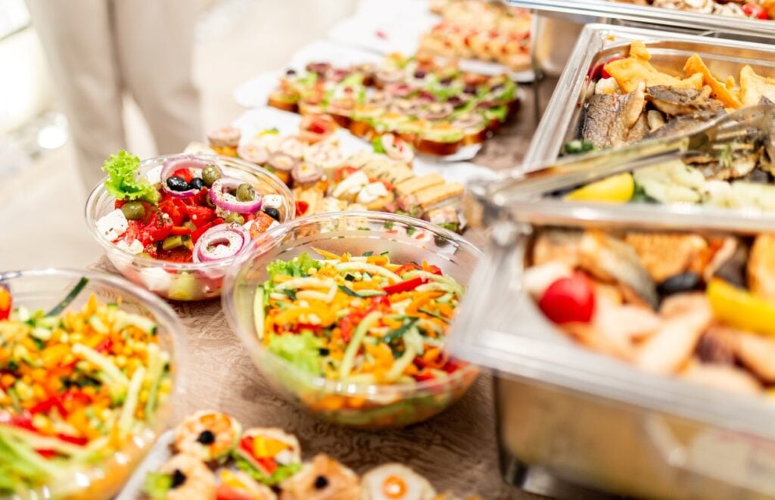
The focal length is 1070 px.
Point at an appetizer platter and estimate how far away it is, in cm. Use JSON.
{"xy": [353, 169], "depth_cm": 126.7}
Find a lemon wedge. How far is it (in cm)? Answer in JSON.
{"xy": [606, 190], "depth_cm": 89.9}
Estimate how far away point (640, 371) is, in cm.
75.9
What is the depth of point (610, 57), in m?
1.19
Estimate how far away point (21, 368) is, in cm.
88.0
